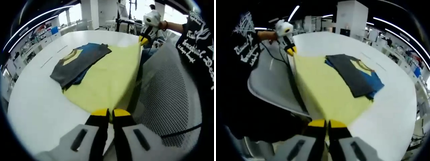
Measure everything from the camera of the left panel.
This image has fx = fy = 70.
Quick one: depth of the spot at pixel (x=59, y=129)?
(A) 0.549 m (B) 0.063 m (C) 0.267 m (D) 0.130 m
D
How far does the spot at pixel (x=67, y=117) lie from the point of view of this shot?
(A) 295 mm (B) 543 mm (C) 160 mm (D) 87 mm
C
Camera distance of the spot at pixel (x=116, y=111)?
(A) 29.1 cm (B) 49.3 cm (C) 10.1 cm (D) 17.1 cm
C
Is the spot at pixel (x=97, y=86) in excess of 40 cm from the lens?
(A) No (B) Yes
A
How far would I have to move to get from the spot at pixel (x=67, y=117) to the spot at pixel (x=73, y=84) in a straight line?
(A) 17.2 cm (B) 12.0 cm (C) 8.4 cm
B
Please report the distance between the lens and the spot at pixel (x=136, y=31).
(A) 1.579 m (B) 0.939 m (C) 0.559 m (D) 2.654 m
A
